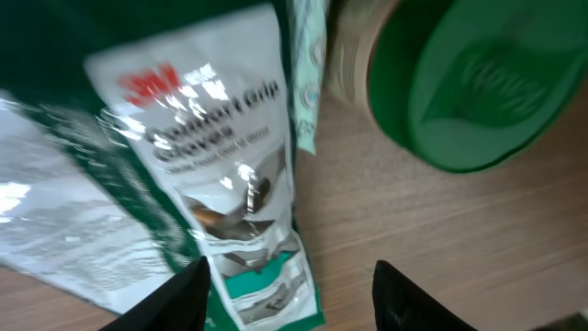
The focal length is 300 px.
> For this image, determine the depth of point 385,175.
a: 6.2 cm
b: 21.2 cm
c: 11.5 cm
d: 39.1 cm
b
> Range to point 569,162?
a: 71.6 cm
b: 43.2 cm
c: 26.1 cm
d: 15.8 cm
c
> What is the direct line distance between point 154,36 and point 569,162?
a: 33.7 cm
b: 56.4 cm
a
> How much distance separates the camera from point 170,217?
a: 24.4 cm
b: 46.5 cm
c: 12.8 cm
c
